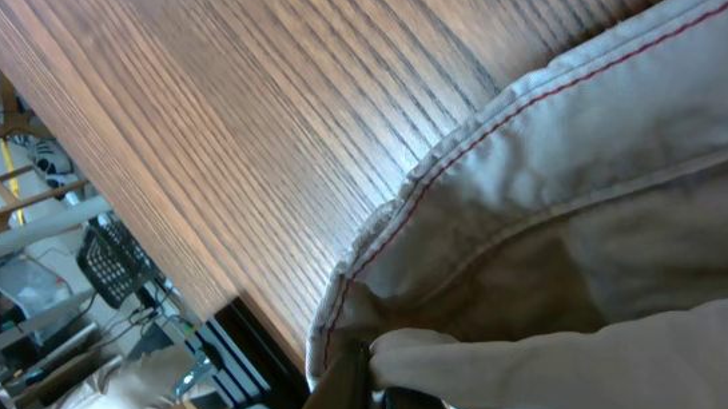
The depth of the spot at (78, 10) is 0.22 metres.
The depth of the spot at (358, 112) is 0.16 metres.
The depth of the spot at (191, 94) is 0.20 metres.
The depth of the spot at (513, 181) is 0.12 metres.
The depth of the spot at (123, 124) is 0.24 metres.
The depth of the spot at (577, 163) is 0.11 metres.
